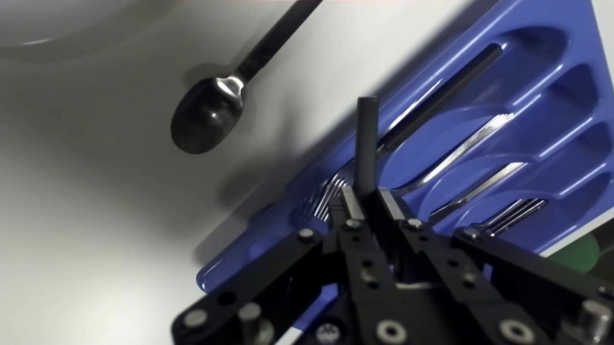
depth to the dark spoon at x=208, y=115 - 22.2 centimetres
farther from camera (the fork at x=442, y=98 vs the knife at x=367, y=141) - The fork
measured distance the dark spoon at x=208, y=115 to the fork at x=442, y=98 - 17.8 centimetres
range to the point at x=114, y=58 - 20.7 centimetres
farther of the point at x=342, y=223 and the blue tray at x=578, y=33 - The blue tray at x=578, y=33
the point at x=598, y=20 distance from viewpoint - 26.9 centimetres
nearest to cam (the point at x=370, y=135|the point at x=76, y=314) - The point at x=370, y=135
d(the knife at x=367, y=141, the point at x=76, y=314) - 34.3 centimetres
